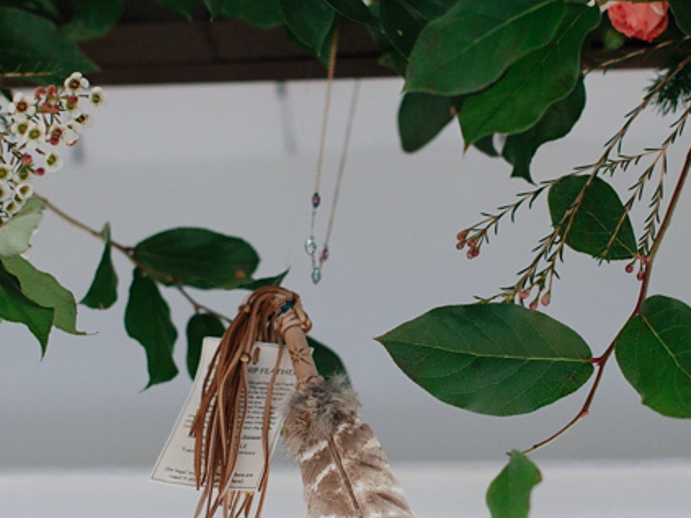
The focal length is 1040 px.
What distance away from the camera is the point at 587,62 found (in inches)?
30.5

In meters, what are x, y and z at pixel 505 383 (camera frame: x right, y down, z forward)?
(0.09, 0.07, 0.56)

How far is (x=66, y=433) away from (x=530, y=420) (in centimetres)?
42

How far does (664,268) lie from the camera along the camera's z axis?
942mm

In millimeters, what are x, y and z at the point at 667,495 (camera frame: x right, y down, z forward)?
(249, 183, 800)

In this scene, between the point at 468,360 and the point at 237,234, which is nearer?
the point at 468,360

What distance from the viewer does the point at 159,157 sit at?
3.41ft

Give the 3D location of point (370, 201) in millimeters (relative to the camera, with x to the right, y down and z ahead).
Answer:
(24, -55, 1008)

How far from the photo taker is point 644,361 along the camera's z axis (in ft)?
1.80

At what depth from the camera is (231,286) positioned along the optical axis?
75cm

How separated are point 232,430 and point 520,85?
0.84 ft

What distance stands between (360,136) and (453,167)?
0.10 m

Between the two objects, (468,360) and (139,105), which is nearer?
(468,360)

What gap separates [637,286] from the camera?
961 mm

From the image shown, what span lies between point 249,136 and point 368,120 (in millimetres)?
118

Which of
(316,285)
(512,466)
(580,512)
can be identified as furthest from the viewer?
(316,285)

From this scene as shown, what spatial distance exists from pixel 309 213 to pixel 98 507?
1.09 feet

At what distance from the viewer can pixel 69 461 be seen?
0.94 metres

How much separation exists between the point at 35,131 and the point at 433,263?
0.43 metres

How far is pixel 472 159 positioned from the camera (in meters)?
1.01

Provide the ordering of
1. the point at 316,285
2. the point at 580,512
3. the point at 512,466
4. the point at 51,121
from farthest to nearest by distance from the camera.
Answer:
the point at 316,285 > the point at 580,512 > the point at 51,121 > the point at 512,466

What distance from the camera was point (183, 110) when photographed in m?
1.03
